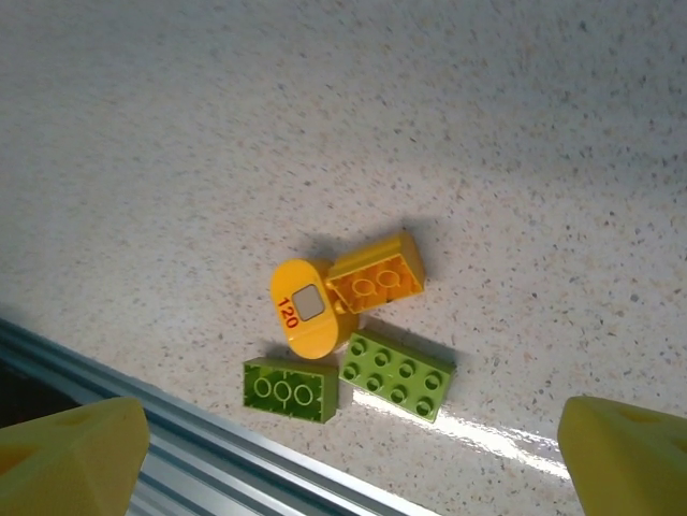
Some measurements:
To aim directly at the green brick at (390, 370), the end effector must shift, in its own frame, down.
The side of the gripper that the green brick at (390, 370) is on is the right.
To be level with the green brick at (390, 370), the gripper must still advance 0.126m.
